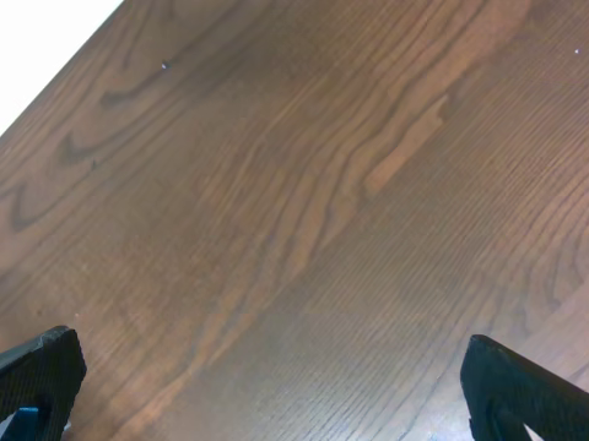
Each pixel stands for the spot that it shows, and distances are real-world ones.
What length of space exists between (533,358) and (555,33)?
0.29 meters

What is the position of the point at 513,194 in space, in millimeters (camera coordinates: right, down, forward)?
(196, -24, 371)

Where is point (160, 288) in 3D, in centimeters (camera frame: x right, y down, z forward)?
(-13.7, 6.9, 39.8)

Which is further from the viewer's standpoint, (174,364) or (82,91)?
(82,91)

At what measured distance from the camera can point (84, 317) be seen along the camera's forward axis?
0.40 metres

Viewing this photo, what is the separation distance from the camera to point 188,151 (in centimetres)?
41.1

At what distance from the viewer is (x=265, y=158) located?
400mm

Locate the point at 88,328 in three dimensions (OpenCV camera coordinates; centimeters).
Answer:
(-21.6, 11.4, 40.2)

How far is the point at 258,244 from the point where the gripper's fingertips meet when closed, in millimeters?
298

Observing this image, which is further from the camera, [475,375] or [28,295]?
[28,295]

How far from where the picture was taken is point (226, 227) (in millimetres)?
397

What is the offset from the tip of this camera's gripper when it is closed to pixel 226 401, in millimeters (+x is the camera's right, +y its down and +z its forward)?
(-59, 139, 283)

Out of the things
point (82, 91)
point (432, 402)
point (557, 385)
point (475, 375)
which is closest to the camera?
point (557, 385)

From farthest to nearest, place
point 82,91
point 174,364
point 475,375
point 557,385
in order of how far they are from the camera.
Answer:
point 82,91, point 174,364, point 475,375, point 557,385

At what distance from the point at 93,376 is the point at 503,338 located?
0.39 meters

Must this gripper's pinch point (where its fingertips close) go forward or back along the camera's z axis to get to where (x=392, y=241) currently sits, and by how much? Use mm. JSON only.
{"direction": "forward", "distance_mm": 283}

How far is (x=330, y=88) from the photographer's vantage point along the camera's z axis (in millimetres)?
401

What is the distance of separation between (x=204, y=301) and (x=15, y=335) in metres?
0.22

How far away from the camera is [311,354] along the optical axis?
14.73 inches

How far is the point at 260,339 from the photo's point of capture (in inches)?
14.99

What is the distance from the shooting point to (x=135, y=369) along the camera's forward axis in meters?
0.39

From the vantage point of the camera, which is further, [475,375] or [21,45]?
[21,45]

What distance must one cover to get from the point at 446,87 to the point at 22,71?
434mm

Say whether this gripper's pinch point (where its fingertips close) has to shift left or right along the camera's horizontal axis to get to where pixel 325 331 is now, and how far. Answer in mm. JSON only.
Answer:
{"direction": "right", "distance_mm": 35}

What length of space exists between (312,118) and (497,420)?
34.7 cm

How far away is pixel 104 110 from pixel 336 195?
0.894ft

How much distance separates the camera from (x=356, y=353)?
37.0 centimetres
